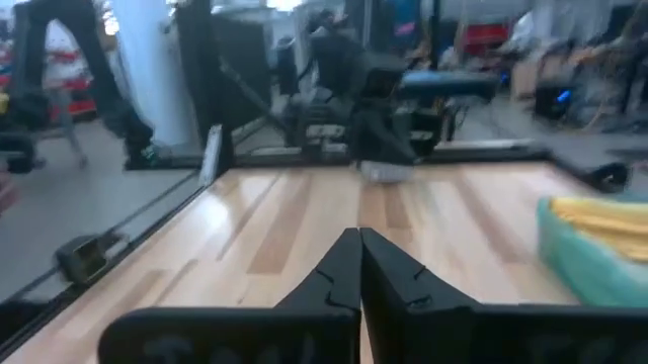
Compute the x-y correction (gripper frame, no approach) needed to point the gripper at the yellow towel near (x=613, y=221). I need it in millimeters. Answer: right by 302mm and down by 107mm
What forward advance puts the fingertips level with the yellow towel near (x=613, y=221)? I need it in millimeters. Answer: about 221mm
